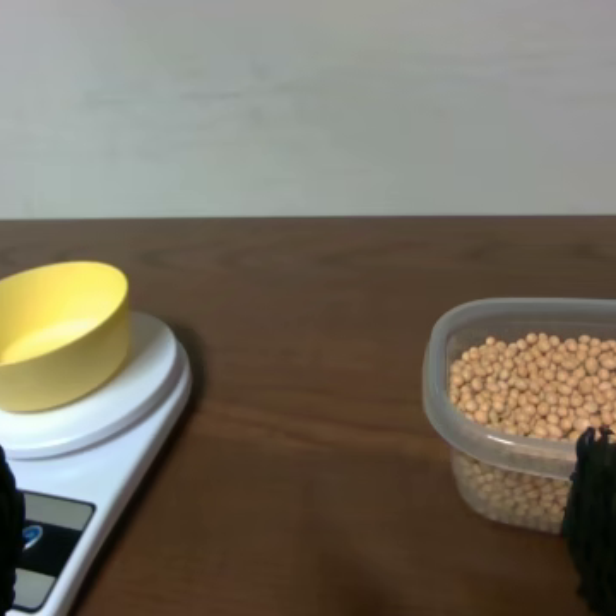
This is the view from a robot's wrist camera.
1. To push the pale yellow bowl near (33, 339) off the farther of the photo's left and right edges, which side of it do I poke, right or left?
Left
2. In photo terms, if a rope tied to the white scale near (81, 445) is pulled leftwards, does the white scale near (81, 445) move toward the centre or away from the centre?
Away from the centre
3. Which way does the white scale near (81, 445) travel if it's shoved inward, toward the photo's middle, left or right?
Right
